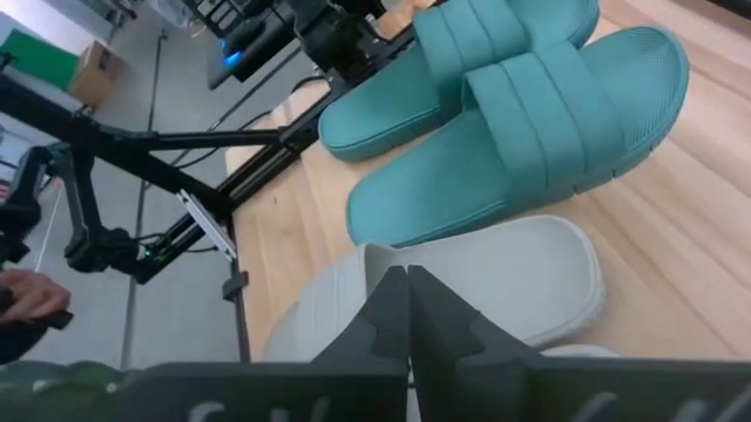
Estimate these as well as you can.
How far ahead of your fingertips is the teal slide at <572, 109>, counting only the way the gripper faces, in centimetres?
Approx. 14.3 cm.

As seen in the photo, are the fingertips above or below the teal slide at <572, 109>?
In the photo, the fingertips are below the teal slide at <572, 109>.

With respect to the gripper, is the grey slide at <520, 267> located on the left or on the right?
Confirmed: right.

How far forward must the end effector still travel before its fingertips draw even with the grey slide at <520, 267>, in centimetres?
11.8 cm.

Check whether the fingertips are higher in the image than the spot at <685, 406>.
Yes.

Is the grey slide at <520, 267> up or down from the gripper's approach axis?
It's down in the gripper's frame.

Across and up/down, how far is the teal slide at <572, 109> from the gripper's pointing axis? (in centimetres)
You'd move 11.1 cm right and 3.4 cm up.

